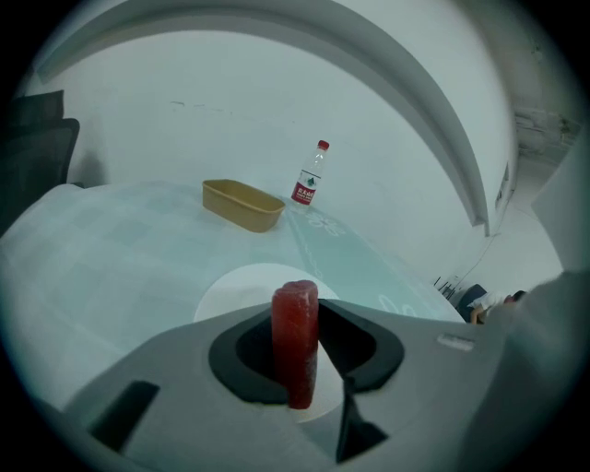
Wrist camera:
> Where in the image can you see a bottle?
x=310, y=175
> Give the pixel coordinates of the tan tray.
x=242, y=204
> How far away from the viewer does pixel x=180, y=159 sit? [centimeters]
42.5
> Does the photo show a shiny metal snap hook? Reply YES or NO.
NO
